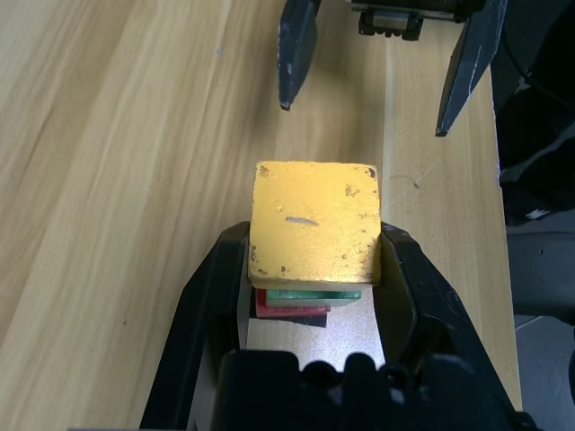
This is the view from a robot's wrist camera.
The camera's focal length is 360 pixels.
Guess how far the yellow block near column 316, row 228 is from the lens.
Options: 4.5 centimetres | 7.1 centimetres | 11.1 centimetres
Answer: 11.1 centimetres
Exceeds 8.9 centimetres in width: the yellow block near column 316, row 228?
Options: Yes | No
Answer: No
